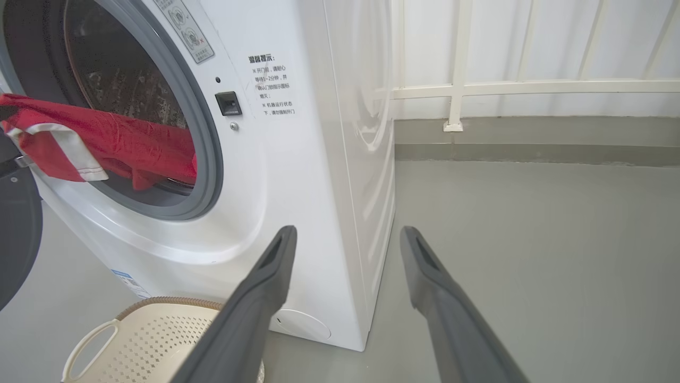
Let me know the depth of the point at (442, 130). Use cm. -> 94.9 cm.
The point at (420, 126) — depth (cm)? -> 99.1 cm.
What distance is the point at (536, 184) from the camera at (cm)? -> 75.1 cm.
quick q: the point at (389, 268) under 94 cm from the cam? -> Yes.
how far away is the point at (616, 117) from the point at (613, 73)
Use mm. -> 197 mm.
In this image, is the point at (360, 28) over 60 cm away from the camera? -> No.
